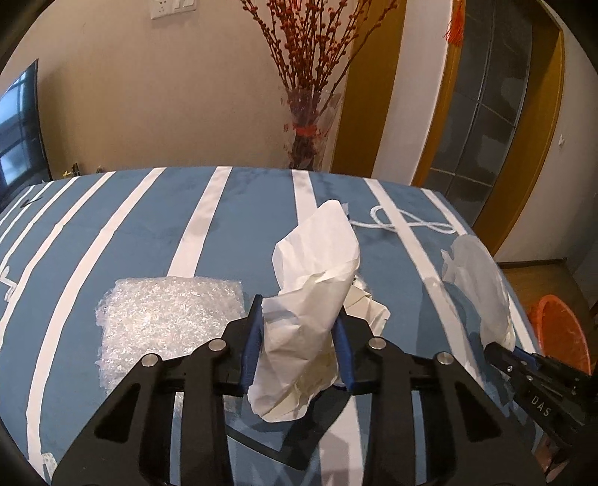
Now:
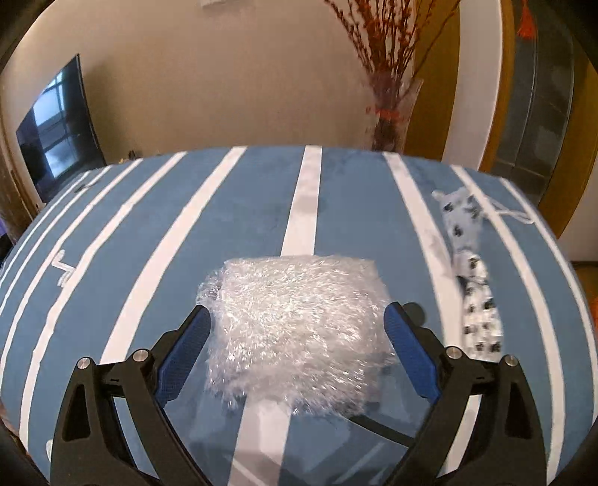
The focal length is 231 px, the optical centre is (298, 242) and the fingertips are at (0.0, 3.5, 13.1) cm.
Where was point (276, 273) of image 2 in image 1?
[146, 292]
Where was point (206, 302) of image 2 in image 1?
[101, 316]
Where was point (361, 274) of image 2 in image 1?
[214, 295]
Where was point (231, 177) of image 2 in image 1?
[144, 198]
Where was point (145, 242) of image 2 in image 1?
[69, 261]
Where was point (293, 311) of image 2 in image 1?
[153, 326]
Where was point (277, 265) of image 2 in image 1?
[148, 285]
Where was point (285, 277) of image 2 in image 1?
[152, 296]
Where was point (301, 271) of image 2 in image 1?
[164, 291]
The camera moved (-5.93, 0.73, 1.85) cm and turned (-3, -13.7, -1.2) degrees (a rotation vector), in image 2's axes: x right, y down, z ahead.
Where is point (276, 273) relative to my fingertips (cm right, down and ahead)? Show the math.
Same point in image 1: (146, 292)
Lens distortion: too large to triangulate
Depth ≈ 13.9 cm
Right of the camera = (x - centre x) × depth / focal length = (276 - 298) × 13.9 / 231 = -1.3 cm
Down from the camera = (y - centre y) × depth / focal length = (273 - 242) × 13.9 / 231 = 1.9 cm
From the fingertips = (right, down, depth) - fingertips = (-1.3, 1.9, 13.9) - (0.0, 3.5, 13.1) = (-1.3, -1.6, 0.8) cm
If I closed now, would that point be between the fingertips? maybe
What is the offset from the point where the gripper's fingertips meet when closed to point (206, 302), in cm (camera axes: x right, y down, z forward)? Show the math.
Same point in image 1: (101, 316)
Lens distortion: too large to triangulate
Depth ≈ 13.6 cm
Right of the camera ≈ -5.9 cm
Down from the camera ≈ 3.8 cm
From the fingertips = (right, down, depth) - fingertips = (-5.9, 3.8, 13.6) - (0.0, 3.5, 13.1) = (-5.9, 0.3, 0.5) cm
If I closed now, would that point be between the fingertips? no
